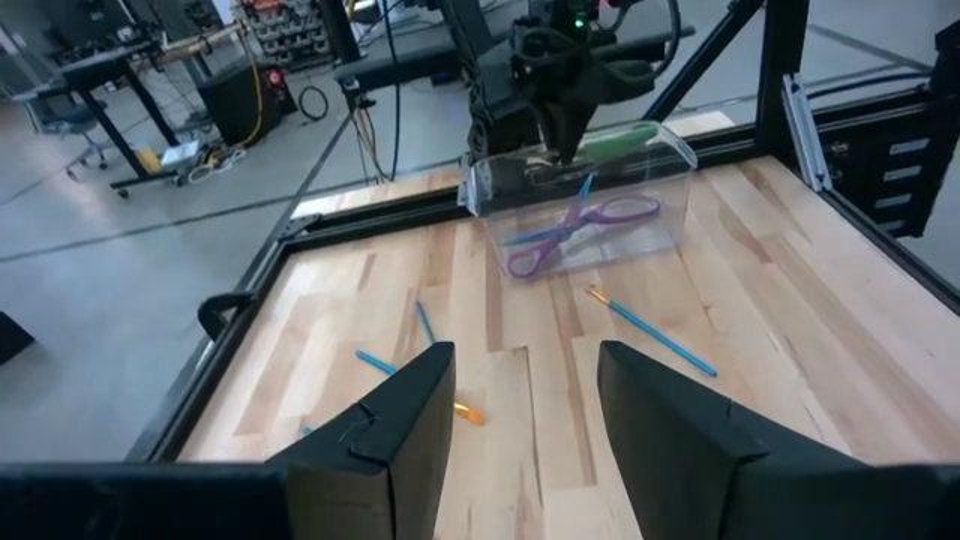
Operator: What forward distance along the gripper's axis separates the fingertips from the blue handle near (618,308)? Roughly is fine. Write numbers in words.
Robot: Thirty-six centimetres.
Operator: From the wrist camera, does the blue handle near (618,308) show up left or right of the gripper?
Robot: Right.
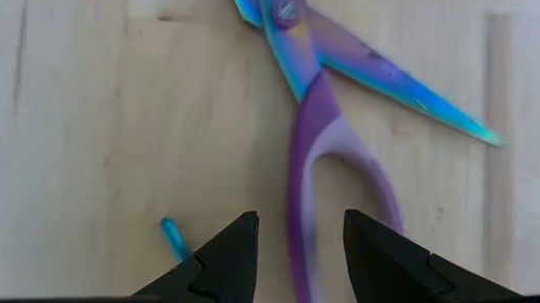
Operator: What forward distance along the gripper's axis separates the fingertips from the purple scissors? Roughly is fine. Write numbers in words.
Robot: Three centimetres.
